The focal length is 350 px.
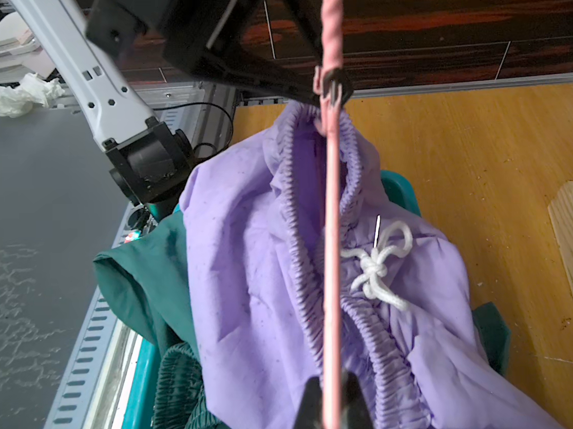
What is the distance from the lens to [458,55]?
0.631 meters

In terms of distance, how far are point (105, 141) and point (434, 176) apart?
1.420 ft

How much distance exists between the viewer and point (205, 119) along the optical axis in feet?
2.103

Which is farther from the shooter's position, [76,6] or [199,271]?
[76,6]

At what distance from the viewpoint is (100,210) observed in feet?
1.816

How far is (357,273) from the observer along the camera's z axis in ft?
0.676

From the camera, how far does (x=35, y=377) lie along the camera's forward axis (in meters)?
0.425

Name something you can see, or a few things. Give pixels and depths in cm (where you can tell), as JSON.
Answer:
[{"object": "pink wire hanger", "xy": [331, 212]}, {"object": "pale lavender shorts", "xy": [261, 266], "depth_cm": 24.1}, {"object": "small pink clothespin", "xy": [318, 78]}]

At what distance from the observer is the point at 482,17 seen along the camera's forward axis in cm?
57.4

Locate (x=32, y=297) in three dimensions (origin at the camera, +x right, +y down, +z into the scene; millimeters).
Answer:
(-322, 98, 484)

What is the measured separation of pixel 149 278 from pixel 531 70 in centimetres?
77.4

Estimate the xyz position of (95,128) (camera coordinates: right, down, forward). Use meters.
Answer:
(-0.199, -0.086, 0.383)

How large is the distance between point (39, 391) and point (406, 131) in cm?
58.2

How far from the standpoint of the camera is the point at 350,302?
0.633 ft

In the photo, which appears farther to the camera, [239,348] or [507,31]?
[507,31]

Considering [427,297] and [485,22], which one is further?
[485,22]

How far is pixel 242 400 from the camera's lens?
232 mm

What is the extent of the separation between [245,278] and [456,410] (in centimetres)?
14.8
